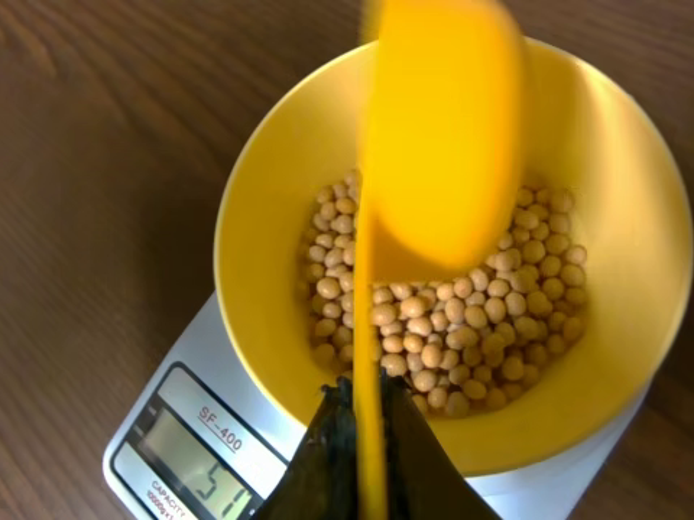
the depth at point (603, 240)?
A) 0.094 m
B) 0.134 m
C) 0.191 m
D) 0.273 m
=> B) 0.134 m
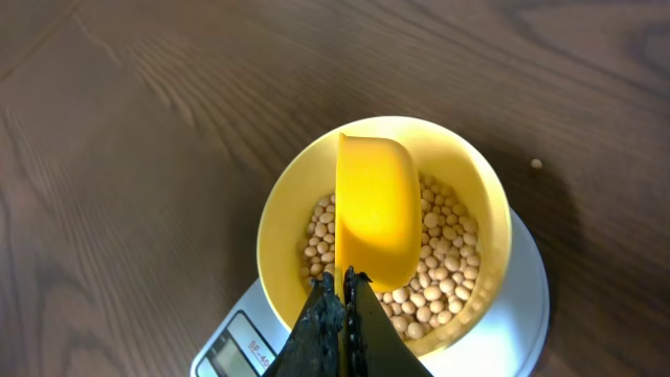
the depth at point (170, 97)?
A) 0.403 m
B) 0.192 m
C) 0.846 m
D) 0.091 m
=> A) 0.403 m
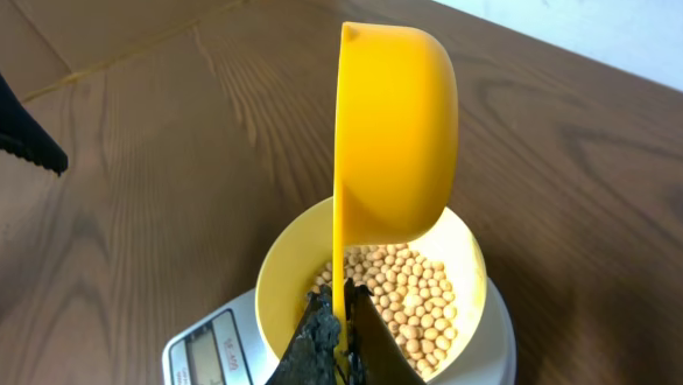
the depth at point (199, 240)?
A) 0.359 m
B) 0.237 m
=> A) 0.359 m
